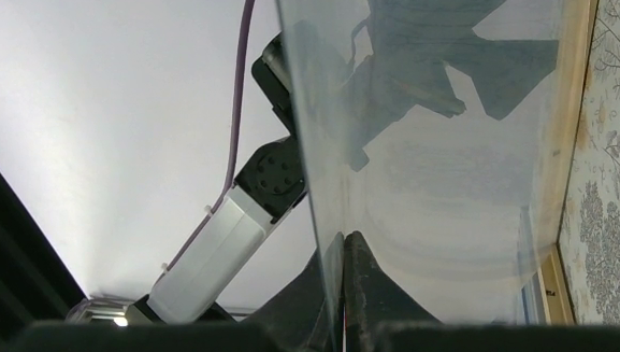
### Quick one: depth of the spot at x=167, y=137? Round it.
Roughly 73 cm.

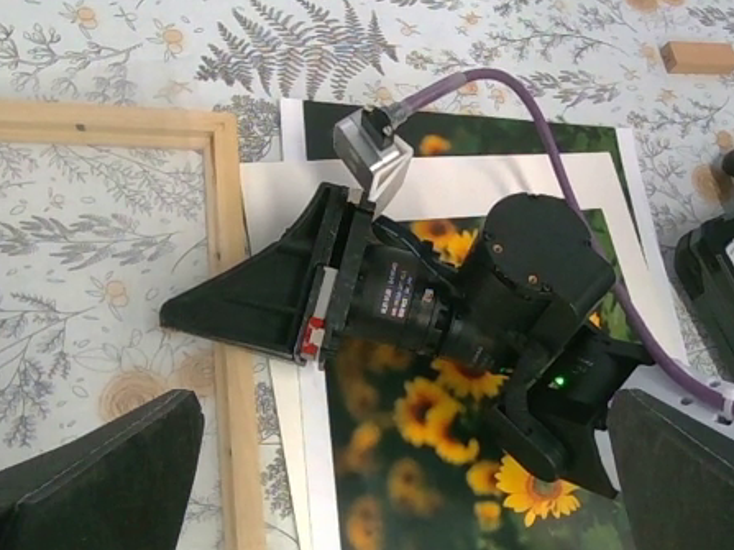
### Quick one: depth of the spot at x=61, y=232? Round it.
Roughly 44 cm.

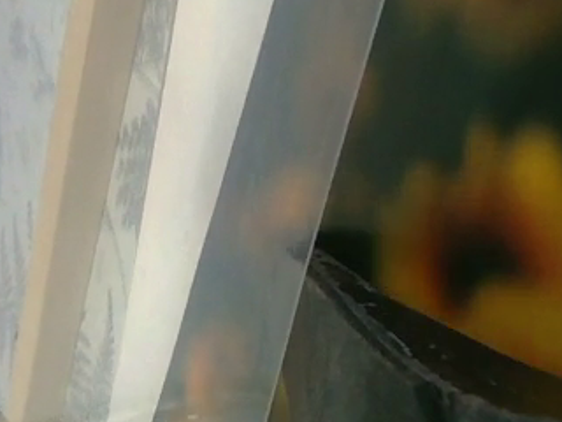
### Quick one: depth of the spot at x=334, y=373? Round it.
Roughly 11 cm.

